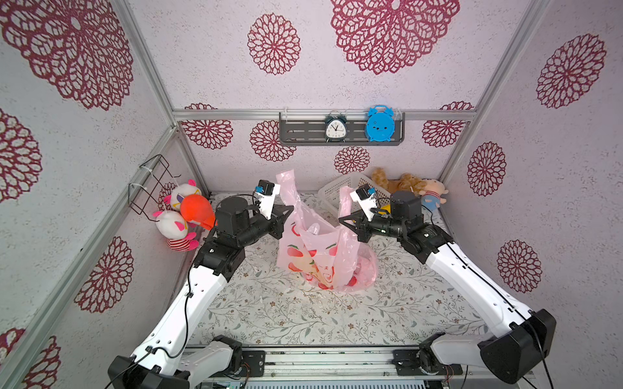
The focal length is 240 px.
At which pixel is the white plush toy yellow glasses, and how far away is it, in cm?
(180, 191), 97.2 cm
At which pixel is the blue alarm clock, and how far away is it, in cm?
(380, 123), 91.5 cm
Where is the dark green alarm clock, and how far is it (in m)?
(335, 129), 0.918 m
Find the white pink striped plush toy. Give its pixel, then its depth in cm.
(171, 224), 83.9 cm
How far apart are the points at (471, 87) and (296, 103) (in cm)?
64.8
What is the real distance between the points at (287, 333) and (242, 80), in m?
0.900
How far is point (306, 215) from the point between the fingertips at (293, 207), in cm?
8.5
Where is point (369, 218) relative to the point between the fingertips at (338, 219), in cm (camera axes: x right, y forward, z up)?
7.3, -7.1, 0.5
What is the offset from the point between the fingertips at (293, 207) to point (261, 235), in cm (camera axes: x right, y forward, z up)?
-7.2, -9.5, -7.1
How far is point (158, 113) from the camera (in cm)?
89.2
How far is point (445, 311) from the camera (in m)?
0.863
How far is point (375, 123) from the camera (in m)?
0.909
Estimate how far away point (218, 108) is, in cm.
94.2
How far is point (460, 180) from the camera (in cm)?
109.3
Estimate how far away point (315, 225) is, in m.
0.658
